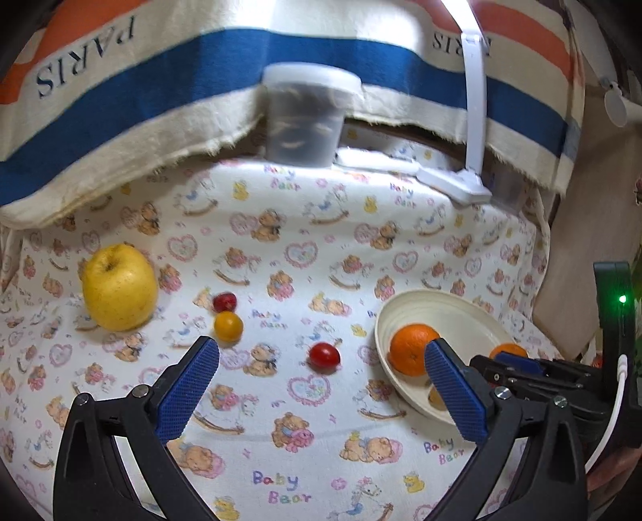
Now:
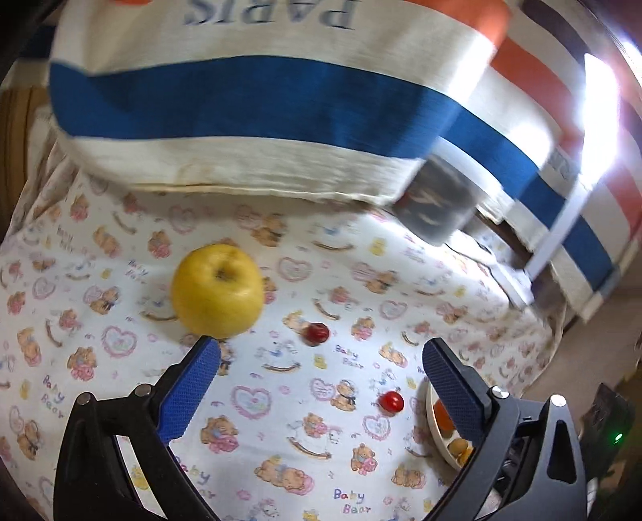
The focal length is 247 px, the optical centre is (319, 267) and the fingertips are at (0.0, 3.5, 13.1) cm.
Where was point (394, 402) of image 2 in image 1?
[326, 355]
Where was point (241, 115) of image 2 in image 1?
[83, 138]
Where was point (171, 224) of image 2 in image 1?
[86, 250]
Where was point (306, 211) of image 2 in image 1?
[166, 188]
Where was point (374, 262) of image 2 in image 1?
[245, 208]
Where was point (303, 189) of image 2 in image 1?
[137, 167]
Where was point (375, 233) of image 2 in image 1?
[231, 179]
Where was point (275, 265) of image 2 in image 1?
[167, 250]
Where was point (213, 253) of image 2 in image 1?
[102, 254]
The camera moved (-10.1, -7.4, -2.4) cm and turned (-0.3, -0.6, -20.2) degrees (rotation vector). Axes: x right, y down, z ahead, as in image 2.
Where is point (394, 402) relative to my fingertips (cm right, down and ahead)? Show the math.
Same point in image 1: (326, 355)
Lens distortion: too large to triangulate
Depth: about 22.7 cm
Right of the camera: about 8.0 cm
Down from the camera: about 14.5 cm
From the fingertips = (right, down, depth) - fingertips = (8.0, 14.5, 22.7) - (0.0, 3.5, 13.1) = (8.0, 11.0, 9.6) cm
Between the fingers? no
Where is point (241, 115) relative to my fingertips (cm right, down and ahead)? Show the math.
Same point in image 1: (83, 138)
Lens distortion: too large to triangulate
Depth: about 14.3 cm
Right of the camera: about -5.5 cm
Down from the camera: about -10.7 cm
From the fingertips = (right, down, depth) - fingertips = (-5.5, -10.7, 14.3) - (0.0, 3.5, 13.1) = (-5.5, -14.2, 1.2) cm
Between the fingers? no
